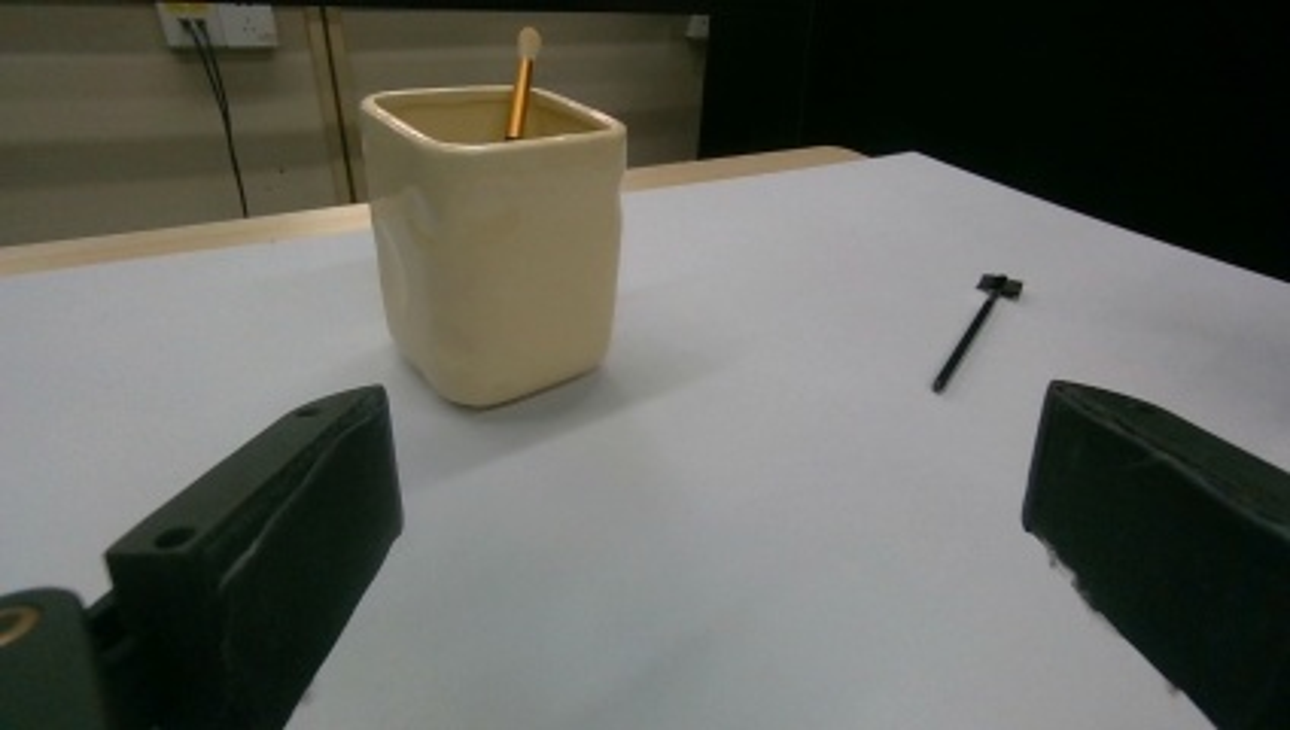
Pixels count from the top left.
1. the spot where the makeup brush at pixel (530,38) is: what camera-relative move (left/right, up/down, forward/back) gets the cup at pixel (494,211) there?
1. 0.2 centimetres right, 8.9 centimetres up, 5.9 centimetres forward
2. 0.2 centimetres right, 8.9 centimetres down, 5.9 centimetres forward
1
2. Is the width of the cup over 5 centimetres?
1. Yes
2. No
1
